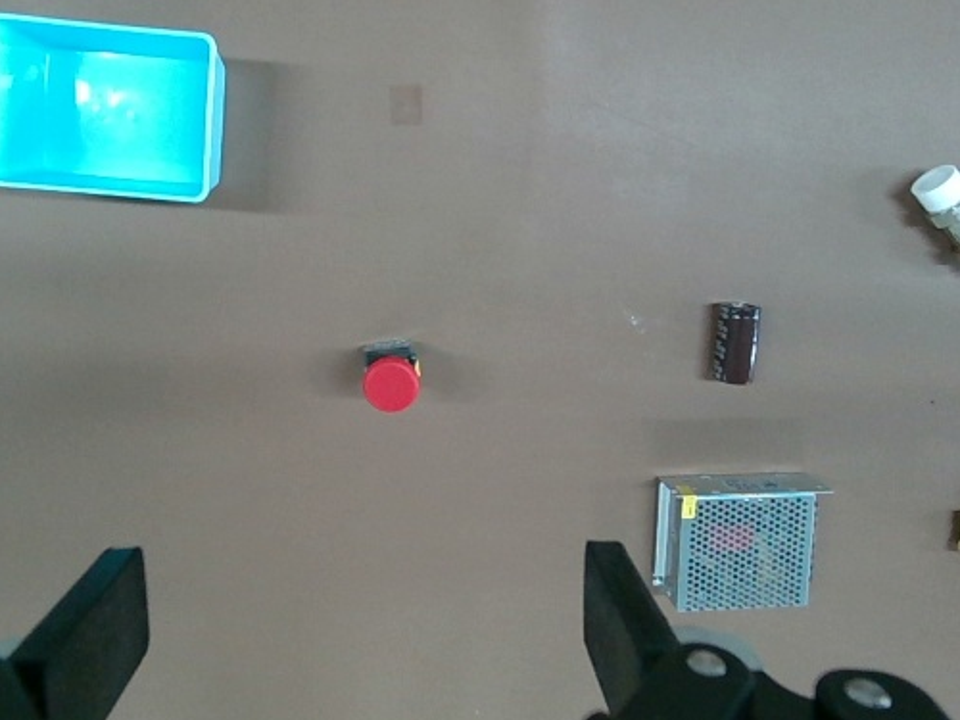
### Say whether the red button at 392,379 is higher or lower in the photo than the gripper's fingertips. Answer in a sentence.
In the photo, the red button at 392,379 appears higher than the gripper's fingertips.

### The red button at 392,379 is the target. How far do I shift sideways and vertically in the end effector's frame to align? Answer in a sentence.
You'd move 0.3 inches to the left and 1.4 inches down.

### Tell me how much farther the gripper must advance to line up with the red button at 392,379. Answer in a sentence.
It's 13.5 inches.

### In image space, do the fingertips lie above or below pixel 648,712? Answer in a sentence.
The fingertips appear above pixel 648,712 in the photo.

